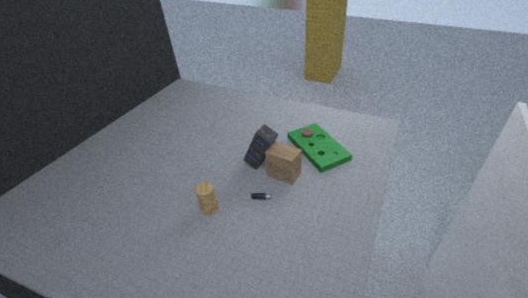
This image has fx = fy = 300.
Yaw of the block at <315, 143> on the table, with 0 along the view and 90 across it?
23 degrees.
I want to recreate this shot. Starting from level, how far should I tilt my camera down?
38 degrees.
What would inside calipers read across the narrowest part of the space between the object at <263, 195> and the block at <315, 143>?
0.156 metres.
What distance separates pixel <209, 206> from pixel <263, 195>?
0.129 metres.
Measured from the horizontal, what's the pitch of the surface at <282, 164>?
89 degrees.
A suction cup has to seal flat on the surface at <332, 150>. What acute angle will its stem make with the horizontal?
89 degrees.
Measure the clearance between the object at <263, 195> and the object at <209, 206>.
0.080 metres.
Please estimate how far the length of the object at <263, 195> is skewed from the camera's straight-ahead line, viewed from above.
79 degrees.
